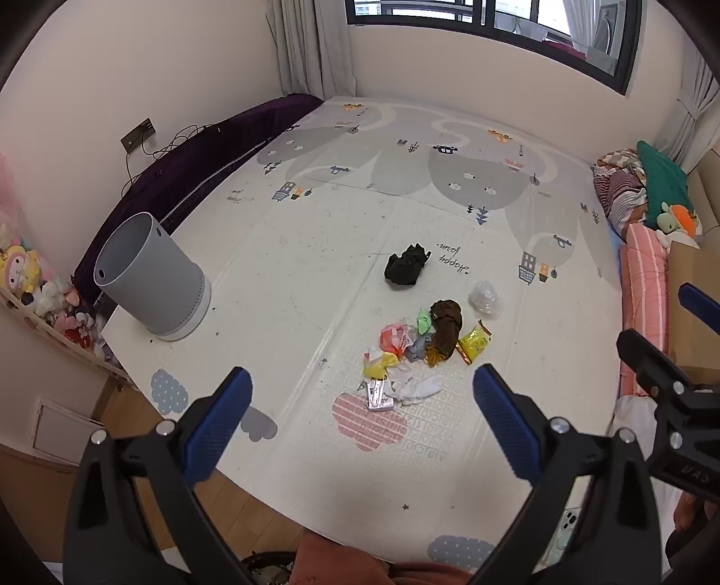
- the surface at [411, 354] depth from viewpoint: 22.0 inches
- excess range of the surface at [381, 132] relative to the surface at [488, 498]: 26.2 inches
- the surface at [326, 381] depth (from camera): 22.3 inches
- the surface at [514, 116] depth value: 41.3 inches
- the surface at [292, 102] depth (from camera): 47.1 inches
